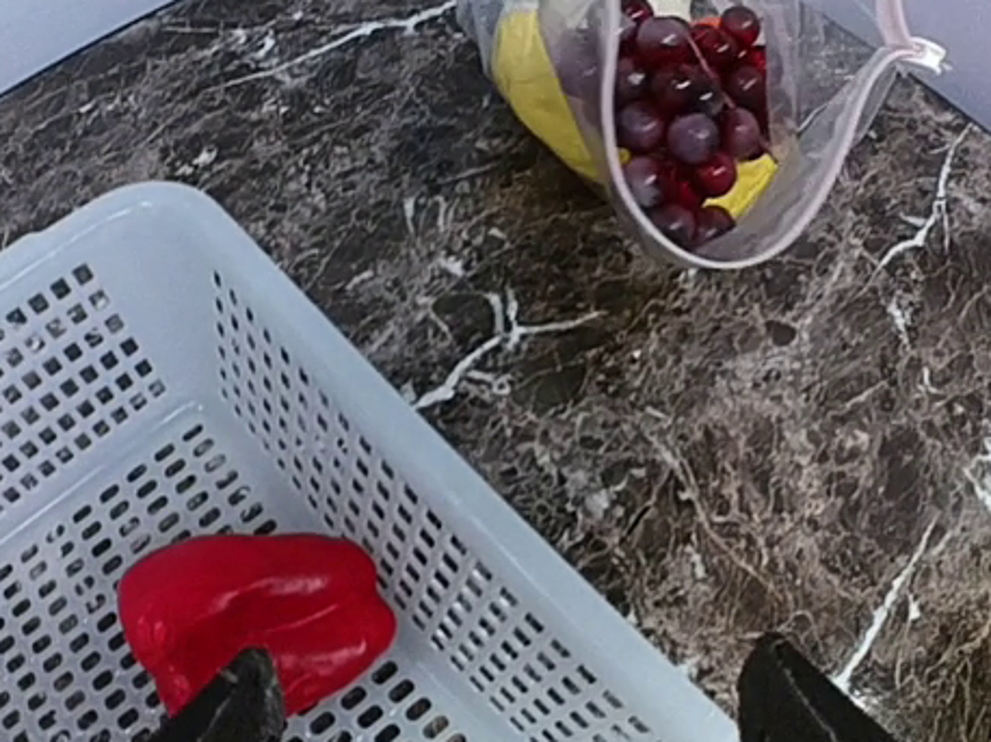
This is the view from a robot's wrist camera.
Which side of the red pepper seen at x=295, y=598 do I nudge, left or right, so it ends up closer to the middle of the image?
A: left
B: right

A

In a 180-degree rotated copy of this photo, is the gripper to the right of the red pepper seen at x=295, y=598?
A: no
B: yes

A

